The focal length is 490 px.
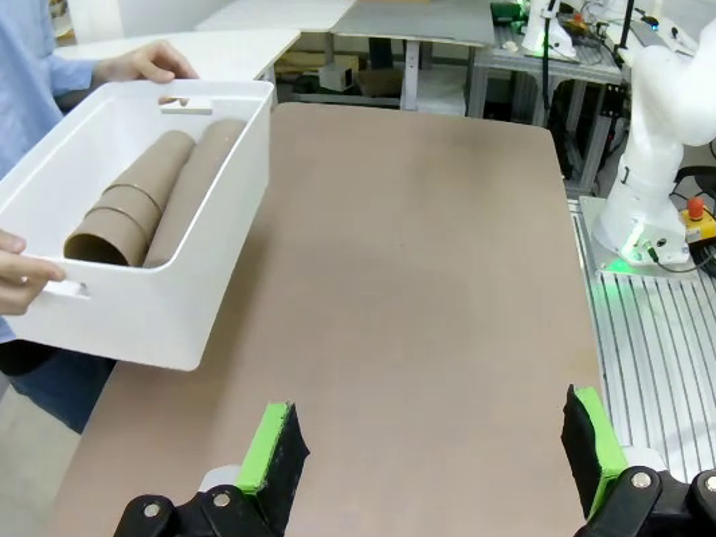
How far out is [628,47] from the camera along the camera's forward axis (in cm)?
178.2

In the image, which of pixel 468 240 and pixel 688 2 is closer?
pixel 468 240

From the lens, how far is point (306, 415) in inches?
20.34

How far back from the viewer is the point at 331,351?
580 mm

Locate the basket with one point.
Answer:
(153, 275)

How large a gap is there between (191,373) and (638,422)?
63.2cm

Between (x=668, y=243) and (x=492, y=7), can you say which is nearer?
(x=668, y=243)

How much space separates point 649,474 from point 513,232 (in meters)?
0.672

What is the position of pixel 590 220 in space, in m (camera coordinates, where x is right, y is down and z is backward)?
(0.484, -0.099, -0.938)

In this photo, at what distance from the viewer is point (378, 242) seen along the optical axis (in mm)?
713

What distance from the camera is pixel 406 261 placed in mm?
684

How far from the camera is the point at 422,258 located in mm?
690

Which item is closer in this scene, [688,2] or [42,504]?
[42,504]

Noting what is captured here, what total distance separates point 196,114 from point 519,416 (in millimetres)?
536

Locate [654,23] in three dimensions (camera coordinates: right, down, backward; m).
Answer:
(1.650, -1.382, -2.132)

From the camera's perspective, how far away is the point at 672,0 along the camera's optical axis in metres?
2.388

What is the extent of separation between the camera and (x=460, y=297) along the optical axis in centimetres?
63.6

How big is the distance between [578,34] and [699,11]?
1466 mm
